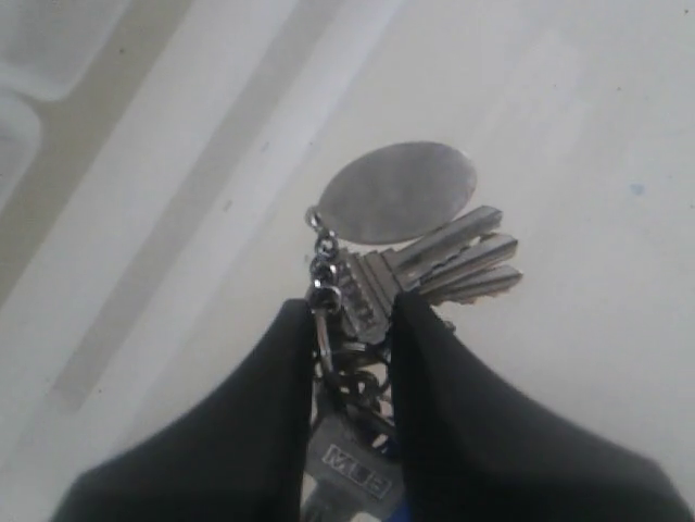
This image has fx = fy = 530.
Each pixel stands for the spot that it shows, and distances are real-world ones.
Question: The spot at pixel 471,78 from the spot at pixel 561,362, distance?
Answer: 11.5cm

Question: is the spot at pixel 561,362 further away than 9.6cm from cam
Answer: yep

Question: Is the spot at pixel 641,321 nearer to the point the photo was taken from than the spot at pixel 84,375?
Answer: yep

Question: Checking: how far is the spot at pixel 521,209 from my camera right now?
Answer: 20.5cm

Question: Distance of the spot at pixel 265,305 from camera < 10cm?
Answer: nope

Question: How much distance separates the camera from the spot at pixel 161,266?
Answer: 24.2cm

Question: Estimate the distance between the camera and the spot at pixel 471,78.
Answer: 21.7cm

